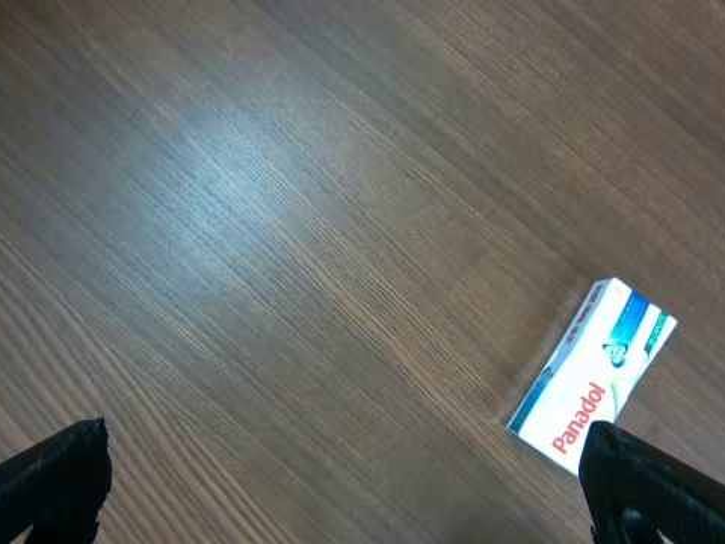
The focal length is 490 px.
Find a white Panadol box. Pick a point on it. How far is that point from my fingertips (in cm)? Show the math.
Where the fingertips would meet: pixel (342, 446), depth ≈ 9.5 cm
White Panadol box: pixel (617, 333), depth ≈ 30.9 cm
Forward = object depth - fingertip depth = 30.9 - 9.5 = 21.4 cm
Right of the fingertips ≈ 17.1 cm
Down from the fingertips ≈ 0.5 cm
Distance = √(forward² + right² + down²) = √(21.4² + 17.1² + 0.5²) = 27.4 cm
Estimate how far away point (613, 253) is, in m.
0.347
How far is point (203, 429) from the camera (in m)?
0.307
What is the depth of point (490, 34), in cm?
36.5
